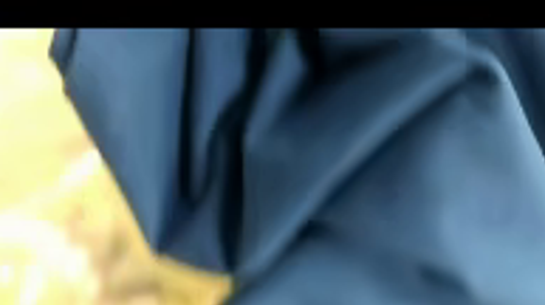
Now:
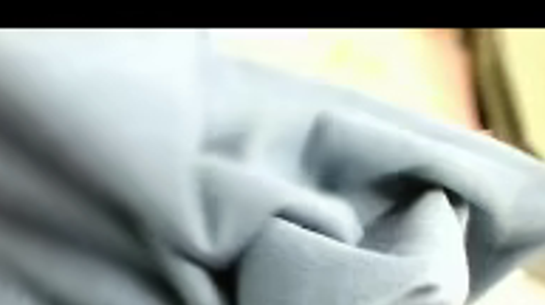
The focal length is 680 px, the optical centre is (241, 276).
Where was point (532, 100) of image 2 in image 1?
out of view
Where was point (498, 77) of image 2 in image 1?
out of view
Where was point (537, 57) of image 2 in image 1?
out of view
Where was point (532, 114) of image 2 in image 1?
out of view
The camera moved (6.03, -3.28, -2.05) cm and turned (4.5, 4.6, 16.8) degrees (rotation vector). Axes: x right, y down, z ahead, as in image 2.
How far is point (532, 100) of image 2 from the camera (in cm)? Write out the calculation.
Same point in image 1: out of view, so can't triangulate
Estimated depth ≈ 62.8 cm
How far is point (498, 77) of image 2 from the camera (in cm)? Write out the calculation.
Same point in image 1: out of view, so can't triangulate
Estimated depth ≈ 60.8 cm
